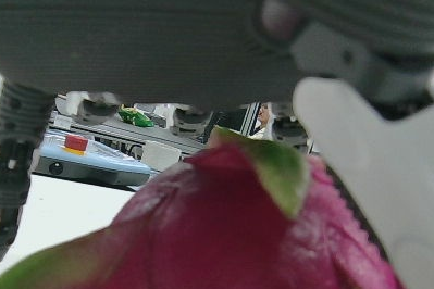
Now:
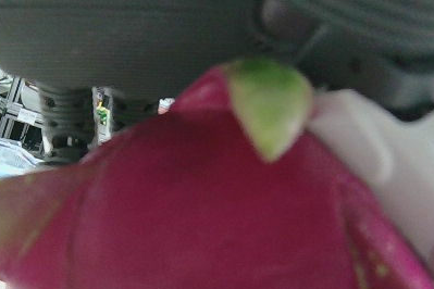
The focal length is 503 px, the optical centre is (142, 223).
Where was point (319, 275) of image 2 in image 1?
moved
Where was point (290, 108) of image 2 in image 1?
moved
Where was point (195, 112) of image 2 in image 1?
moved
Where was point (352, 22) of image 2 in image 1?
on the gripper
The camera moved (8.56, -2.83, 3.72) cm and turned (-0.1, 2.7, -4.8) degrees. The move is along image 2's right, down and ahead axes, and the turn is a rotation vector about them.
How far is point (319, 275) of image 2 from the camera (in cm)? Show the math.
Same point in image 1: it moved, so can't triangulate
Depth by eye ≈ 8.0 cm
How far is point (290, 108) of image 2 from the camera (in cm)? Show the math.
Same point in image 1: it moved, so can't triangulate
Depth by eye ≈ 7.8 cm
